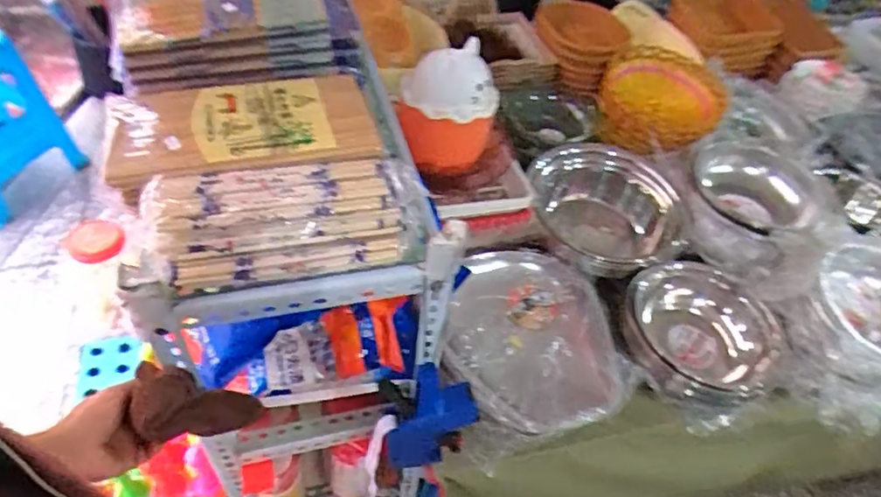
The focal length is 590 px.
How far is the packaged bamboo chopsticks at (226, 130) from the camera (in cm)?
65.2
